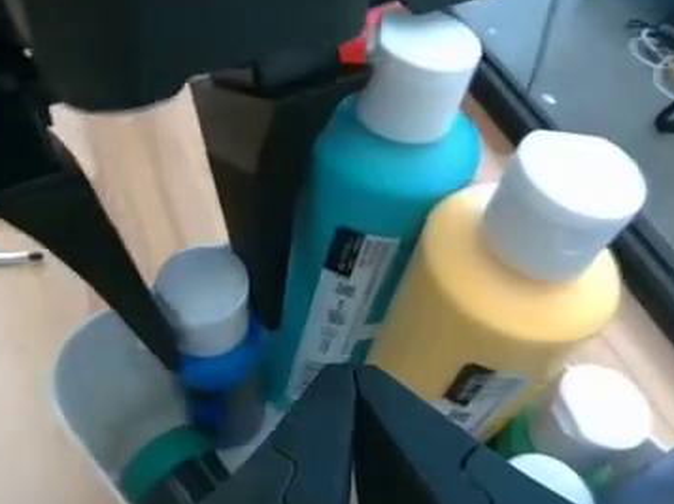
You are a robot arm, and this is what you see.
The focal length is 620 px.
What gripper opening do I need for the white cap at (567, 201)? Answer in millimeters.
approx. 27 mm
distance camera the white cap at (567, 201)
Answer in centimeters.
approx. 12.1 cm
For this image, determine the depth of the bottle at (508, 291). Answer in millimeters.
approx. 138 mm
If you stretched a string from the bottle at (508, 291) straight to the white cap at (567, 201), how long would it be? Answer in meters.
approx. 0.025 m
